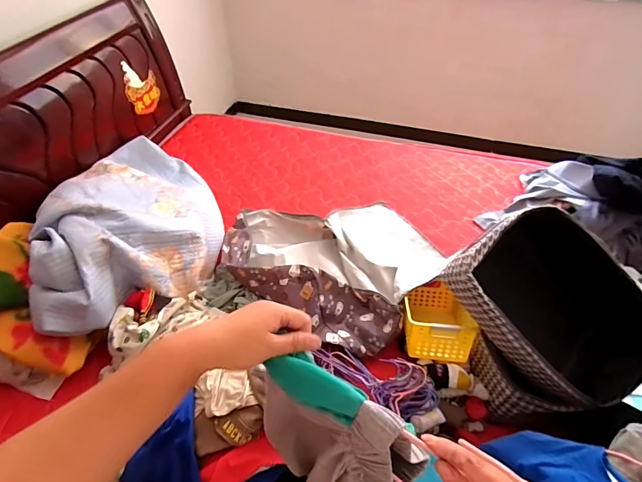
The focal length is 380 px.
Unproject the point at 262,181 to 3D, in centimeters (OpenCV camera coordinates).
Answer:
(-25.7, -25.9, 164.9)

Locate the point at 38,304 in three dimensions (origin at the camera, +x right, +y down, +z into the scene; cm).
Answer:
(-72.9, 16.3, 95.2)

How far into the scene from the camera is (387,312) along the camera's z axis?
109.0 centimetres

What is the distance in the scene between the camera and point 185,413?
885mm

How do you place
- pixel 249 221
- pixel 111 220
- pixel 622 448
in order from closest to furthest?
pixel 622 448, pixel 111 220, pixel 249 221

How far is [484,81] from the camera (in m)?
2.419

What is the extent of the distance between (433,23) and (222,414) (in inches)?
96.51

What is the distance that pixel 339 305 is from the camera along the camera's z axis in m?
1.151

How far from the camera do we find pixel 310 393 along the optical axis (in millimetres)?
371

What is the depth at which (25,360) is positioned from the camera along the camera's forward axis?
39.20 inches

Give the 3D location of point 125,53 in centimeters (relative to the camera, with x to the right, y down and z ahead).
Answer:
(-77.8, -74.4, 148.8)

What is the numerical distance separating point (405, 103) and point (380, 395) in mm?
2197

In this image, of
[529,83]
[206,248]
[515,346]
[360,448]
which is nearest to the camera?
[360,448]

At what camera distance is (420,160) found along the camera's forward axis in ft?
5.690

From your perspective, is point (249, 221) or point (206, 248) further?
point (249, 221)

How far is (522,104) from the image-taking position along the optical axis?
240.4 cm

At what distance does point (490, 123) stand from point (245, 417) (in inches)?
95.75

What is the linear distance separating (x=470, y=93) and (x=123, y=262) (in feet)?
7.600

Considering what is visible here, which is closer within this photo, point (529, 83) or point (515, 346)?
point (515, 346)

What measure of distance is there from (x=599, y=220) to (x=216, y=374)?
4.205 ft

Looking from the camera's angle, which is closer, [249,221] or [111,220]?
[111,220]

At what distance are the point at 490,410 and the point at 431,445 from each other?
2.523 ft

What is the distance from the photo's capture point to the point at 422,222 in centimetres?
147.0
